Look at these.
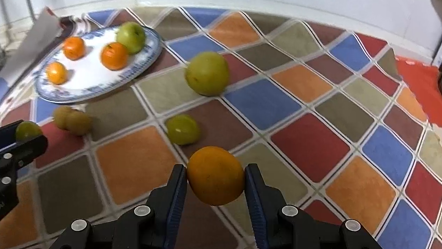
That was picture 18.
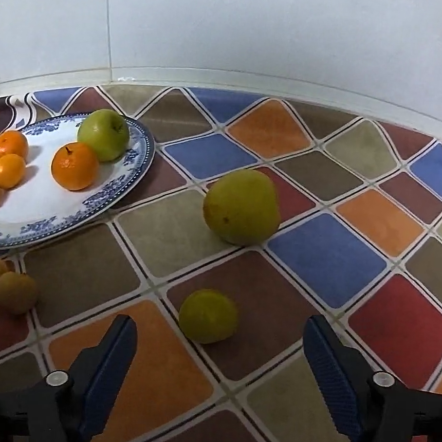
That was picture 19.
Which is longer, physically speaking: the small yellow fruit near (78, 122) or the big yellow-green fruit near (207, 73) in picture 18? The big yellow-green fruit
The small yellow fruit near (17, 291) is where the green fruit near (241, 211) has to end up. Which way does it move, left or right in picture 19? Left
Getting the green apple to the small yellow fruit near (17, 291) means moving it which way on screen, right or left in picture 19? Left
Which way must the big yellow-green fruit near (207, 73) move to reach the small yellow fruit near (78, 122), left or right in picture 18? Left
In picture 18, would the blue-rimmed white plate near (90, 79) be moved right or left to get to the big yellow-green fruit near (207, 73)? Right
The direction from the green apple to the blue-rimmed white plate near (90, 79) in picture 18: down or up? Down
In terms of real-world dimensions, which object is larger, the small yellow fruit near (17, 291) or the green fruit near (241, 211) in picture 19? The green fruit
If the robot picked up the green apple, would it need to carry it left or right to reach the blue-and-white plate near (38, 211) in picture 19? Left
